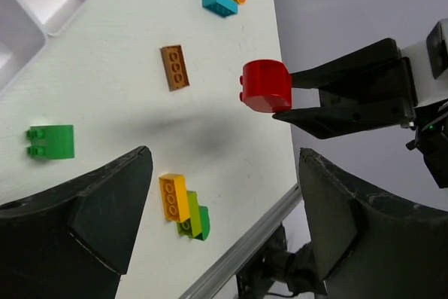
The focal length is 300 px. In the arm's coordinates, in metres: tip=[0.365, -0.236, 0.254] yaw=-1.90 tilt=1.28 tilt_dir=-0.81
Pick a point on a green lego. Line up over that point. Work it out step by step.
Green lego: at (50, 141)
Going straight down, the gripper lands at: (21, 157)
Offset right in the image: about 0.009 m
Offset up in the image: about 0.015 m
Image right, in the arm's axes = (cos(yaw), sin(yaw)) = (cos(-1.90), sin(-1.90)) = (-0.323, -0.946)
Image up, in the arm's axes = (-sin(yaw), cos(yaw)) = (0.946, -0.323)
Move = offset right * image right + offset up * image up = 0.009 * (-0.323, -0.946) + 0.015 * (0.946, -0.323) = (0.011, -0.013) m
Goal = tip + move = (0.365, -0.236) + (0.011, -0.013) = (0.376, -0.249) m
Distance to move = sqrt(0.011^2 + (-0.013)^2) = 0.017 m
Lined up already (within 0.02 m)? 0.017 < 0.02, so yes
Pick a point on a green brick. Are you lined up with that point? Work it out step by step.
Green brick: at (191, 227)
Going straight down, the gripper lands at: (21, 157)
Offset right in the image: about 0.215 m
Offset up in the image: about -0.099 m
Image right, in the arm's axes = (cos(yaw), sin(yaw)) = (cos(-1.90), sin(-1.90)) = (-0.323, -0.946)
Image up, in the arm's axes = (-sin(yaw), cos(yaw)) = (0.946, -0.323)
Move = offset right * image right + offset up * image up = 0.215 * (-0.323, -0.946) + (-0.099) * (0.946, -0.323) = (-0.163, -0.171) m
Goal = tip + move = (0.365, -0.236) + (-0.163, -0.171) = (0.202, -0.407) m
Distance to move = sqrt((-0.163)^2 + (-0.171)^2) = 0.236 m
Lined up (within 0.02 m)? 0.236 >= 0.02, so no
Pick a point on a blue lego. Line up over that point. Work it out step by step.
Blue lego: at (216, 1)
Going straight down, the gripper lands at: (21, 157)
Offset right in the image: about 0.246 m
Offset up in the image: about 0.261 m
Image right, in the arm's axes = (cos(yaw), sin(yaw)) = (cos(-1.90), sin(-1.90)) = (-0.323, -0.946)
Image up, in the arm's axes = (-sin(yaw), cos(yaw)) = (0.946, -0.323)
Move = offset right * image right + offset up * image up = 0.246 * (-0.323, -0.946) + 0.261 * (0.946, -0.323) = (0.167, -0.317) m
Goal = tip + move = (0.365, -0.236) + (0.167, -0.317) = (0.532, -0.553) m
Distance to move = sqrt(0.167^2 + (-0.317)^2) = 0.358 m
Lined up already (within 0.02 m)? 0.358 >= 0.02, so no
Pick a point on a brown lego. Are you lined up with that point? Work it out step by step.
Brown lego: at (173, 56)
Going straight down, the gripper lands at: (21, 157)
Offset right in the image: about 0.179 m
Offset up in the image: about 0.152 m
Image right, in the arm's axes = (cos(yaw), sin(yaw)) = (cos(-1.90), sin(-1.90)) = (-0.323, -0.946)
Image up, in the arm's axes = (-sin(yaw), cos(yaw)) = (0.946, -0.323)
Move = offset right * image right + offset up * image up = 0.179 * (-0.323, -0.946) + 0.152 * (0.946, -0.323) = (0.086, -0.218) m
Goal = tip + move = (0.365, -0.236) + (0.086, -0.218) = (0.451, -0.454) m
Distance to move = sqrt(0.086^2 + (-0.218)^2) = 0.234 m
Lined up (within 0.02 m)? 0.234 >= 0.02, so no
